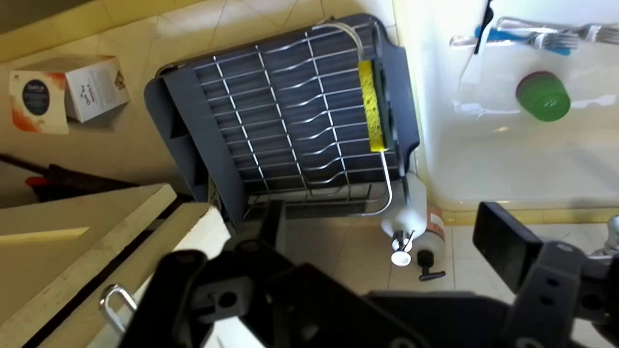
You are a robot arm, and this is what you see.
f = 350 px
(1) Which way should the metal handle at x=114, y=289 slide to get farther from the centre of the photo, right or left?
Solution: left
(2) Splitting the image down the middle and listing items per half, on which half's list, right or left, does the metal handle not appear?
Solution: right
